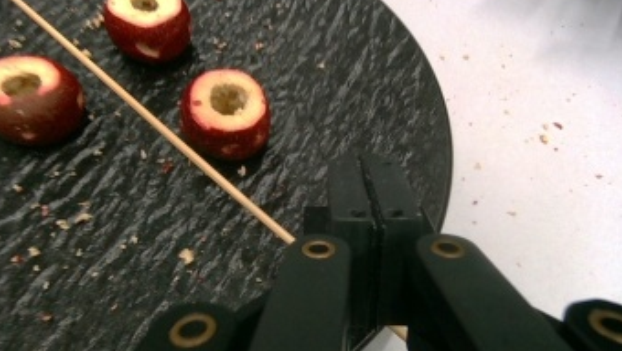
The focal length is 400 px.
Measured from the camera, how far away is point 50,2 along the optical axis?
0.160 m

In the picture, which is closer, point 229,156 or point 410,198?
point 410,198

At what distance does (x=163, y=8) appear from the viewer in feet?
0.483

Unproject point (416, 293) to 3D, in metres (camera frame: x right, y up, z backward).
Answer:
(0.019, -0.021, -0.073)

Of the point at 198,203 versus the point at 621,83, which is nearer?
the point at 198,203

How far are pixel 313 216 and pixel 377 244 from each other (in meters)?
0.017

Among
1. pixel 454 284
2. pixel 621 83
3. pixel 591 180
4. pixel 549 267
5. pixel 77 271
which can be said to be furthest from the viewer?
pixel 621 83

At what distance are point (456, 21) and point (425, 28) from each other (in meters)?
0.021

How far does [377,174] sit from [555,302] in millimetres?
97

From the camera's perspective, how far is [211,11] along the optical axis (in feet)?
0.573

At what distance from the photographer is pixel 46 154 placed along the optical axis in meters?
0.133

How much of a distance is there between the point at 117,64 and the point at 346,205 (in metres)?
0.121

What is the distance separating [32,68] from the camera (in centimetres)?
12.8

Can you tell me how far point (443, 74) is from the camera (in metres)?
0.190

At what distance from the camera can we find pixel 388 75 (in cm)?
15.9

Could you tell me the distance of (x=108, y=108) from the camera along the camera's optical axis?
14.5cm

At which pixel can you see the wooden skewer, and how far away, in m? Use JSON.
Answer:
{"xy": [127, 95], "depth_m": 0.148}

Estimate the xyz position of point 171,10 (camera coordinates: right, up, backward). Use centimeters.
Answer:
(-5.3, 6.2, -14.8)
